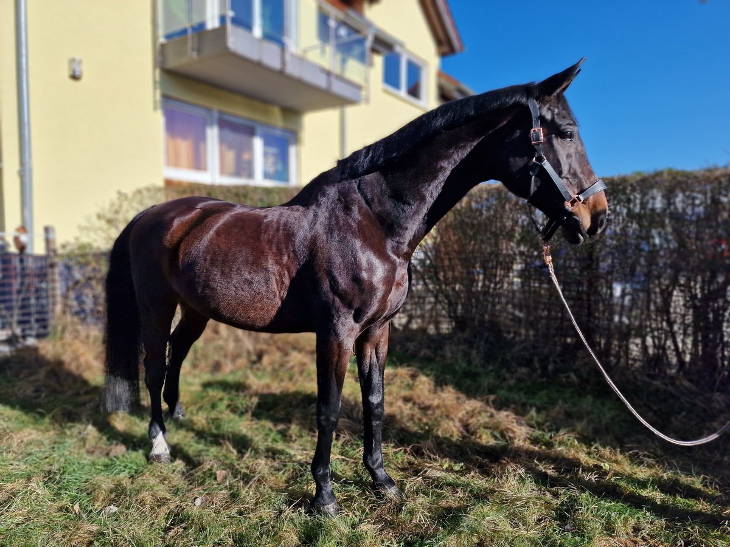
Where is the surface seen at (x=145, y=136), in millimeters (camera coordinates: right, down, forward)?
(-4006, -2506, 8023)

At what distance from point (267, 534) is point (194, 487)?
0.73 m

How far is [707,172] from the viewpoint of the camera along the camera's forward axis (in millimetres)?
3752

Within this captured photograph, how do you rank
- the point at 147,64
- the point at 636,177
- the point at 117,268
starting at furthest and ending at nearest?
1. the point at 147,64
2. the point at 636,177
3. the point at 117,268

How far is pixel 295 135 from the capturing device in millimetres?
11094

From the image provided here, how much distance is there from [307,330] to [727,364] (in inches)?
144

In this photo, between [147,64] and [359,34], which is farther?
[359,34]

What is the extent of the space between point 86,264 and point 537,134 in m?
5.89

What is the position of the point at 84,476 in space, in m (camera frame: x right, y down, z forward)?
(-1.80, 1.30, 2.81)

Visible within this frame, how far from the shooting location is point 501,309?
4.94 m

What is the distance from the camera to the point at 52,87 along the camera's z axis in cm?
677

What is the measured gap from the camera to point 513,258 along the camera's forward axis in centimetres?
474

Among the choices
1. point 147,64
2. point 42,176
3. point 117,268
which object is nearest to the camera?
point 117,268

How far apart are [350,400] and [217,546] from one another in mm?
1836

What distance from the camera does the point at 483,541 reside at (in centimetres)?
212

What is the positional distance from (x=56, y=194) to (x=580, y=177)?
760 centimetres

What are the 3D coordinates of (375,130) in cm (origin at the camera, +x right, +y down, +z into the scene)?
(33, -448, 1380)

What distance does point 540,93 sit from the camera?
215cm

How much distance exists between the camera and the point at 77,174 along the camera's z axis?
282 inches

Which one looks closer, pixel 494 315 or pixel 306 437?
pixel 306 437

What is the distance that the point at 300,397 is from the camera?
4070 millimetres

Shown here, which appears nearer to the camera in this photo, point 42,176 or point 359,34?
point 42,176

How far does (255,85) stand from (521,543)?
944cm
